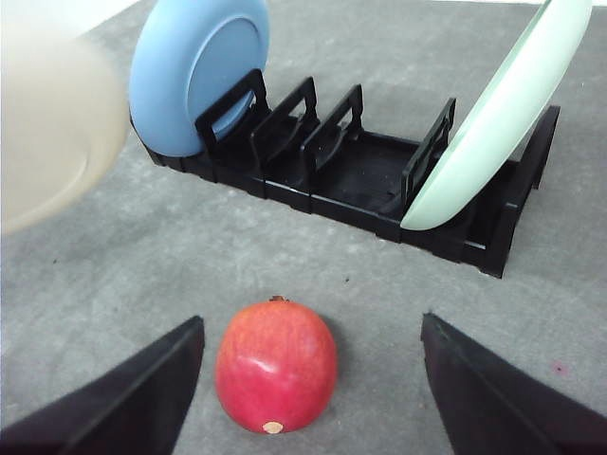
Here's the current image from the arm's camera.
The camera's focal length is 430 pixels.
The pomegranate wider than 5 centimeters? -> yes
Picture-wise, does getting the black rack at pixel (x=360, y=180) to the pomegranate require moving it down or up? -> down
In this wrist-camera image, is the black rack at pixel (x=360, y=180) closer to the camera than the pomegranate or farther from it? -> farther
